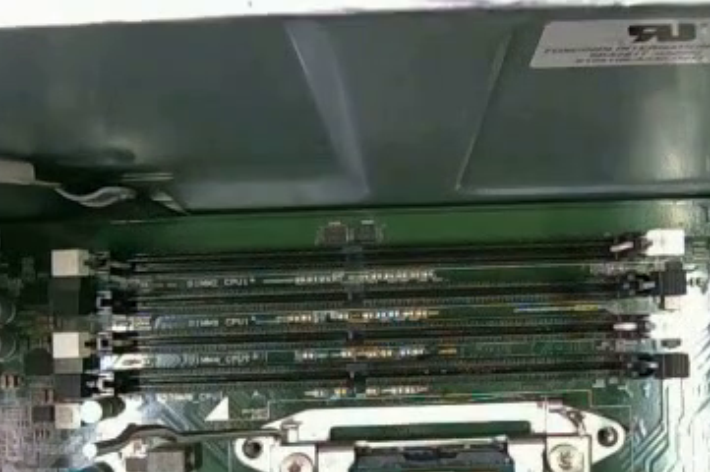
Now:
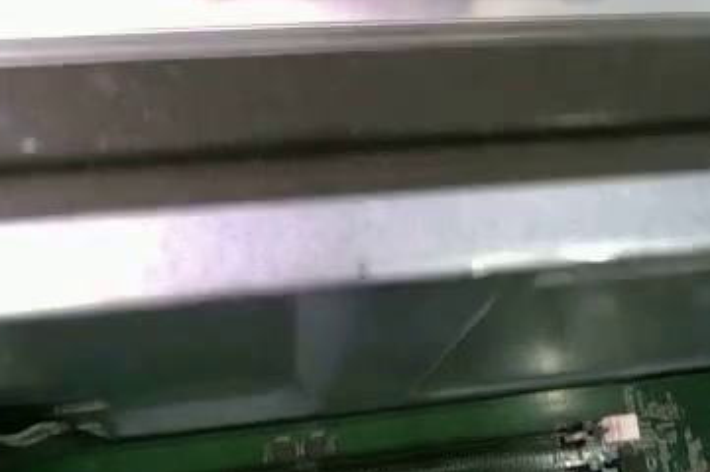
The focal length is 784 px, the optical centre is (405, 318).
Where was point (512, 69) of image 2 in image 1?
out of view
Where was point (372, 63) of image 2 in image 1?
out of view
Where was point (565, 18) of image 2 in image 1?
out of view
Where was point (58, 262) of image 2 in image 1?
out of view
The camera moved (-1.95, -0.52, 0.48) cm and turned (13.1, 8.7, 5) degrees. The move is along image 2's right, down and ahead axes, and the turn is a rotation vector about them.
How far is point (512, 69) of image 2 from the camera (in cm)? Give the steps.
Same point in image 1: out of view, so can't triangulate
Depth ≈ 6.0 cm
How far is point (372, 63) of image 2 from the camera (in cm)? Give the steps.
Same point in image 1: out of view, so can't triangulate
Depth ≈ 5.8 cm
